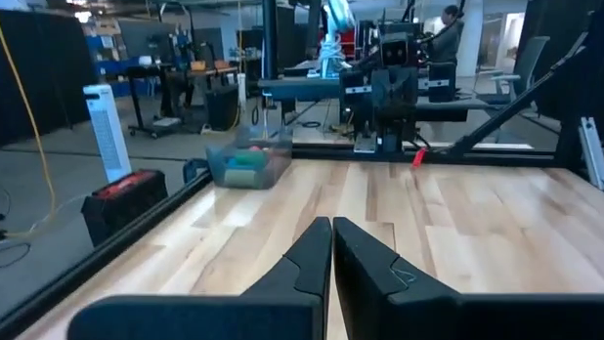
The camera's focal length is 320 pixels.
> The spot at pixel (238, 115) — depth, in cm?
Its depth is about 479.8 centimetres.
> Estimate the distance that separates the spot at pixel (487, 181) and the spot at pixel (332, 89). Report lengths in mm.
Estimated: 643 millimetres.
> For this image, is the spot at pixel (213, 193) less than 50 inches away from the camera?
Yes.
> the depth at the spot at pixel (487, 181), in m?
Estimated at 0.609 metres.
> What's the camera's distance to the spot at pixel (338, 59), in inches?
44.7 inches or so.
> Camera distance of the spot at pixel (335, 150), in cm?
About 77.4 centimetres from the camera.
